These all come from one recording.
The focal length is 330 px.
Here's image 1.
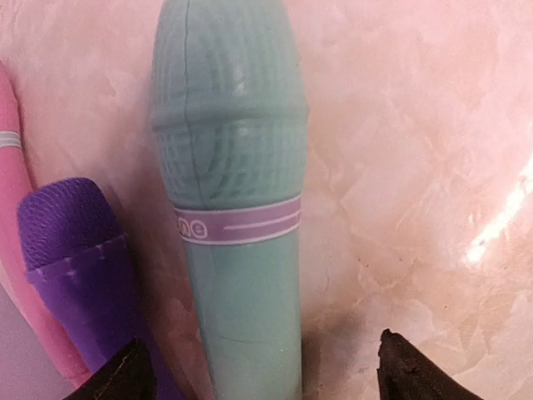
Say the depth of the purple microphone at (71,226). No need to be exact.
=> The depth is 11 centimetres.
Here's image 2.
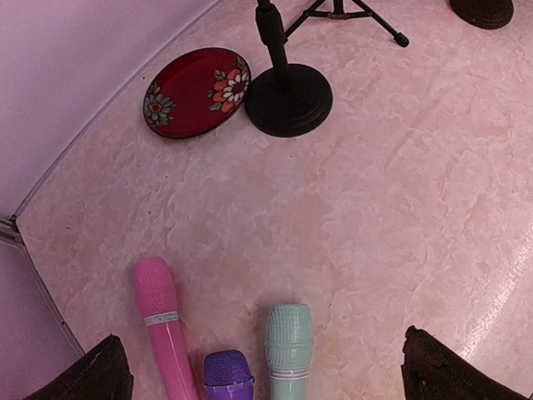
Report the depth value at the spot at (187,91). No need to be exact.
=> It's roughly 44 centimetres from the lens.
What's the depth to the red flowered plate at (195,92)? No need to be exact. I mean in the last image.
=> Its depth is about 43 centimetres.
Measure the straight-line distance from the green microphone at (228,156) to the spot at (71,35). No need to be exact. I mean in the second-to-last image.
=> 14 centimetres
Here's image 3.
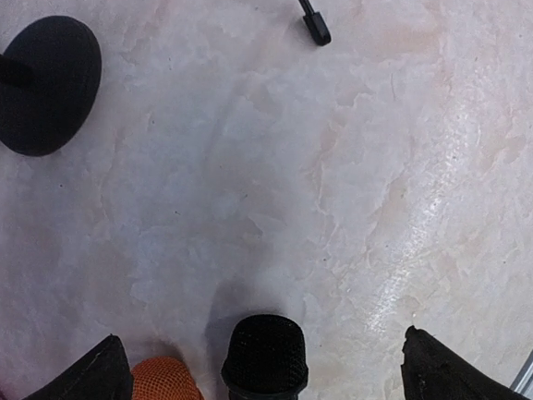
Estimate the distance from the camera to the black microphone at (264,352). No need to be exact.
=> Maybe 16 centimetres.
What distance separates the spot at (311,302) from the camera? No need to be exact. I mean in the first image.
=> It's 12 centimetres away.
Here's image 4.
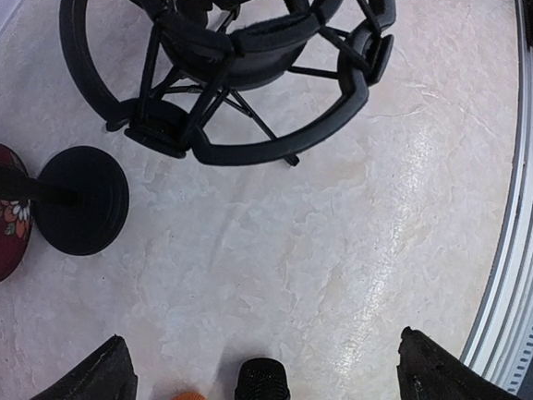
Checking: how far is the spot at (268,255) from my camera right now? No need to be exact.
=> That's 30 centimetres.
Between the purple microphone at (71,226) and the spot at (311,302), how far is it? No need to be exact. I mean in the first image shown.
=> About 9 centimetres, straight-line.
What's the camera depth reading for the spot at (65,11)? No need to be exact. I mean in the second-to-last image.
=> Looks like 20 centimetres.
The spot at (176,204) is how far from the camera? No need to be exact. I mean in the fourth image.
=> Approximately 30 centimetres.
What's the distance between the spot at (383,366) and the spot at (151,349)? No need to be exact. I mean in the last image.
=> About 24 centimetres apart.
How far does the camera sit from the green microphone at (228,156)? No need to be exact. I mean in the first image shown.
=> It's 8 centimetres away.
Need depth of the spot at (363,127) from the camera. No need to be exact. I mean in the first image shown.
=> Its depth is about 10 centimetres.
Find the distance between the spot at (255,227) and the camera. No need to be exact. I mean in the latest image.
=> Approximately 30 centimetres.
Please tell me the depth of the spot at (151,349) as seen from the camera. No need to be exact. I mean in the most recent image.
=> Looks like 28 centimetres.
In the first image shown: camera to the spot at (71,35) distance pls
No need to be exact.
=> Around 14 centimetres.
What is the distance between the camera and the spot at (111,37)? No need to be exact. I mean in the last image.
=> 32 centimetres, roughly.
